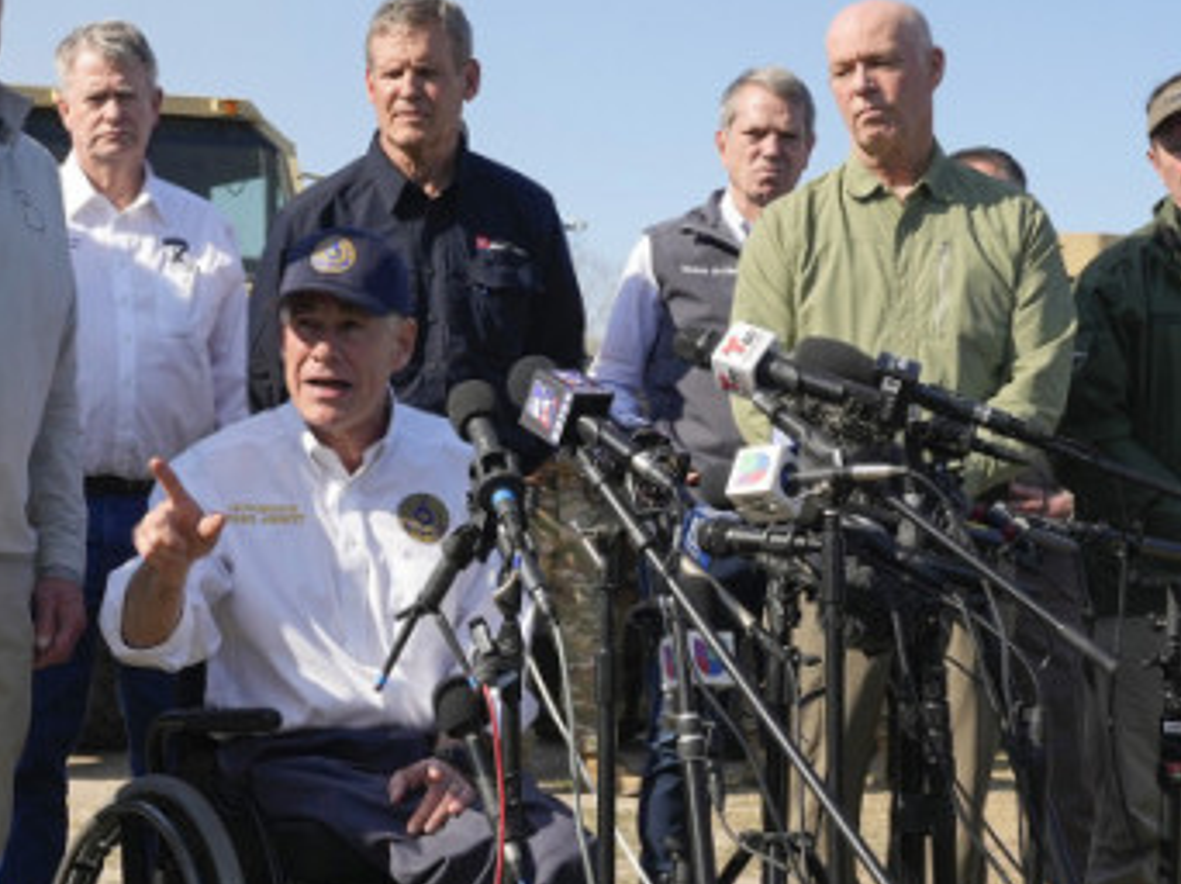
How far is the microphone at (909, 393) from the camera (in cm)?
375.2
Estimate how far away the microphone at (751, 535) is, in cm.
354.9
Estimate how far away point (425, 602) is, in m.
3.486
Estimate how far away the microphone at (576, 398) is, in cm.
348.4
